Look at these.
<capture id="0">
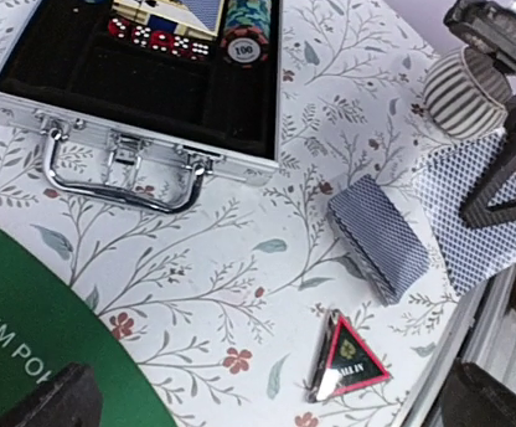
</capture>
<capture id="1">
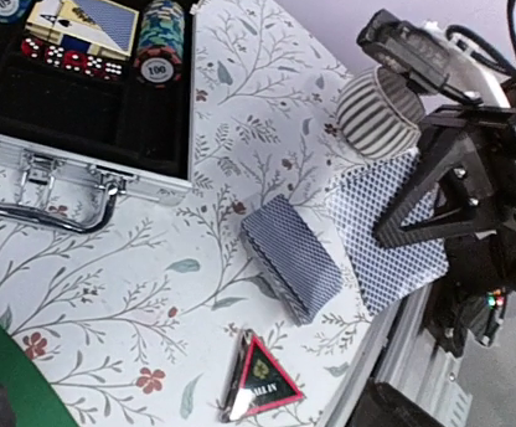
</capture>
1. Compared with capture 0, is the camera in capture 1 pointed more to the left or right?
Right
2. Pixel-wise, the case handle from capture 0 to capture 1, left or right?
Left
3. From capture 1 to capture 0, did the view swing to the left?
Yes
